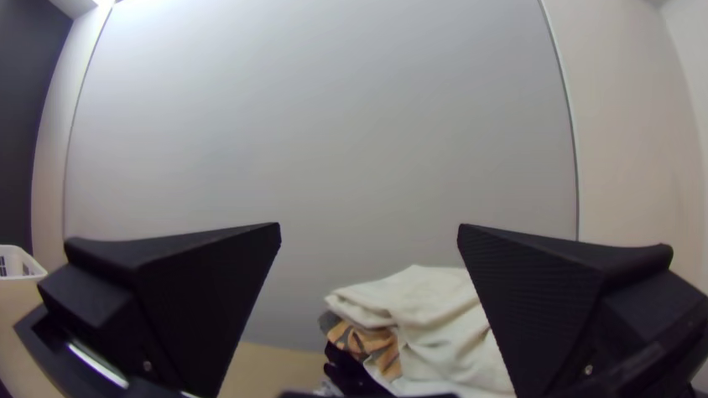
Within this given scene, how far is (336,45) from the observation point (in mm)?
702

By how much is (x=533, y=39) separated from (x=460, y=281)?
766 millimetres

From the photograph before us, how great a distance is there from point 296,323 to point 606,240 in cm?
89.3

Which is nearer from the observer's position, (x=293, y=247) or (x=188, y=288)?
(x=188, y=288)

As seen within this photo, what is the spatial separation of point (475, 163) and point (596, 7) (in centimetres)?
83.9

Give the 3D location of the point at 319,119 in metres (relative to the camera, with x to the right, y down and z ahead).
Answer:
(-0.088, -0.196, 0.692)

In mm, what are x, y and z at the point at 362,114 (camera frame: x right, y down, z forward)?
(21, -207, 685)

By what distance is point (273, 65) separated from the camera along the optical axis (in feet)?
2.340

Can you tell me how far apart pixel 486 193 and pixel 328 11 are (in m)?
0.676

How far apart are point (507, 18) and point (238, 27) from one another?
849 mm

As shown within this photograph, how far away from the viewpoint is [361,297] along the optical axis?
0.376m

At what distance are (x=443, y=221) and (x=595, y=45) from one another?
2.660 ft

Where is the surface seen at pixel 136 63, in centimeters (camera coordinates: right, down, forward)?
(-84.2, -46.8, 76.7)

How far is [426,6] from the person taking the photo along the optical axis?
0.688m

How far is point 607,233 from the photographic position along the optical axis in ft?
1.986

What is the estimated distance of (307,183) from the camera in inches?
26.91

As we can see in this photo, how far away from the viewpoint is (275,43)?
71.8cm

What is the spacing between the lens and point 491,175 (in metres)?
0.652

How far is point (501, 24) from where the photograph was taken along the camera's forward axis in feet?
2.184

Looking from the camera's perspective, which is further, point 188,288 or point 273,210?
point 273,210

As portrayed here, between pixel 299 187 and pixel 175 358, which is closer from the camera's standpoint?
pixel 175 358
